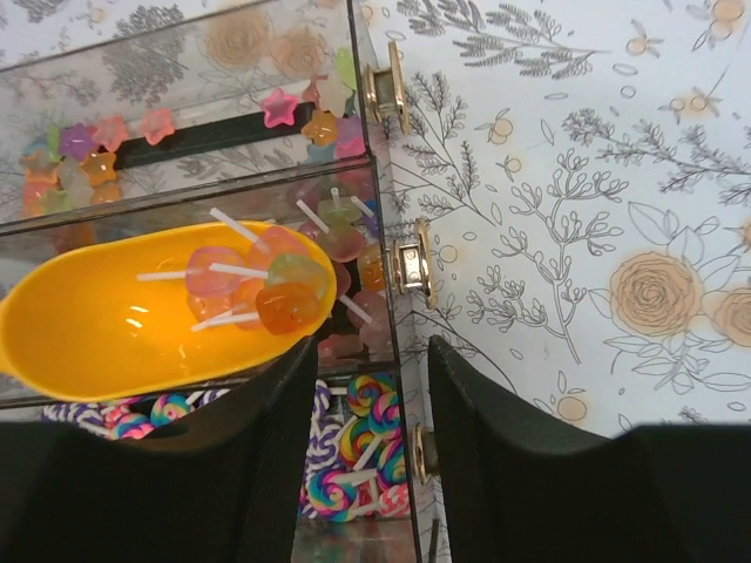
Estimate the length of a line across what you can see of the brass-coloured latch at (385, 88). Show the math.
True span ≈ 1.6 cm
Edges: (366, 91), (403, 86)
Span in pixels = √((403 - 366)² + (91 - 86)²) = 37 px
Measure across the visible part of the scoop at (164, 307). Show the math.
True span ≈ 6.0 cm
Edges: (149, 235), (180, 385)
Span in pixels = √((180 - 149)² + (385 - 235)²) = 153 px
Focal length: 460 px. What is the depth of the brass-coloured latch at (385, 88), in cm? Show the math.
Distance = focal length · true span / span in pixels = 460 · 1.6 / 37 = 19.9 cm
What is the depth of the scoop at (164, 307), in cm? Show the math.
Distance = focal length · true span / span in pixels = 460 · 6.0 / 153 = 18.0 cm
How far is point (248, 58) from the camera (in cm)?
26.1
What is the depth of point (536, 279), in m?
0.223
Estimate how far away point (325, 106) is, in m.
0.241
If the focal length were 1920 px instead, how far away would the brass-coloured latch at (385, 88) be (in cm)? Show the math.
Distance = focal length · true span / span in pixels = 1920 · 1.6 / 37 = 83.0 cm
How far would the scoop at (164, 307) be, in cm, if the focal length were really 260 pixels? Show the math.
Distance = focal length · true span / span in pixels = 260 · 6.0 / 153 = 10.2 cm
